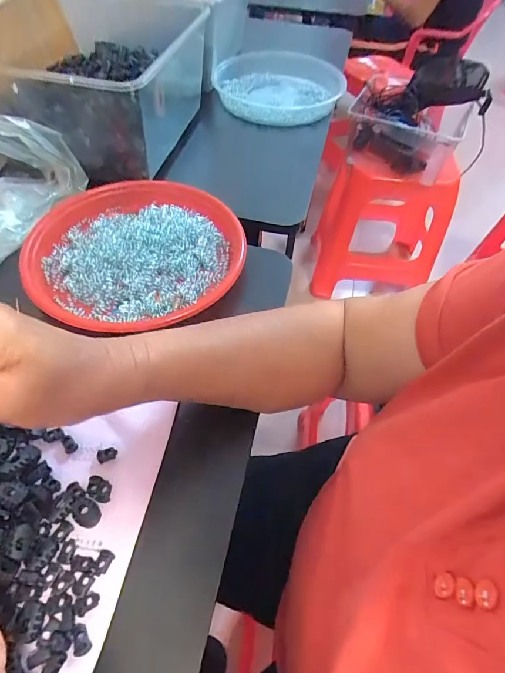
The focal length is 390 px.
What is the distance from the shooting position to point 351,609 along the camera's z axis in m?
0.23

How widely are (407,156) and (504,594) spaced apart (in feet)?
3.78

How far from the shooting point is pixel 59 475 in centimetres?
30.8

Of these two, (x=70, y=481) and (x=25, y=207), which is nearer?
(x=70, y=481)

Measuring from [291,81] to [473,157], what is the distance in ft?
2.44

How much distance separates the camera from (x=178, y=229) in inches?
17.59

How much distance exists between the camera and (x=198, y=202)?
0.50 m

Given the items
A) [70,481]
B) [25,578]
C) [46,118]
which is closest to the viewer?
[25,578]

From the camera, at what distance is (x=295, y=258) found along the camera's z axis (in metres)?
1.70

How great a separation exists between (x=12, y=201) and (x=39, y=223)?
58 mm

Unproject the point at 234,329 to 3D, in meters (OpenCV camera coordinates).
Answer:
(-0.015, -0.005, 0.310)

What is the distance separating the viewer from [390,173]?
1.11 metres

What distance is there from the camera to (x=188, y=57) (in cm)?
66.2

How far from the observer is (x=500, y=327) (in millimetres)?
218

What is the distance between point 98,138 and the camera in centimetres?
53.0

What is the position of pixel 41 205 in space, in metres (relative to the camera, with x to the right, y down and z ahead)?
(-0.255, -0.158, 0.470)

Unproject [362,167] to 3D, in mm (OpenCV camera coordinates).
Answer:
(316, -485, 1118)

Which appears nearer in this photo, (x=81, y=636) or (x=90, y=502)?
(x=81, y=636)

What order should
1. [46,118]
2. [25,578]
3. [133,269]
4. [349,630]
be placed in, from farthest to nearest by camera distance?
[46,118] → [133,269] → [25,578] → [349,630]

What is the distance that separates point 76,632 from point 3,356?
192 millimetres

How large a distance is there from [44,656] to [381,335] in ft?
1.06

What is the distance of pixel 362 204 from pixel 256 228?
90.2 centimetres

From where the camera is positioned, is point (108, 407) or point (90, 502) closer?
point (108, 407)
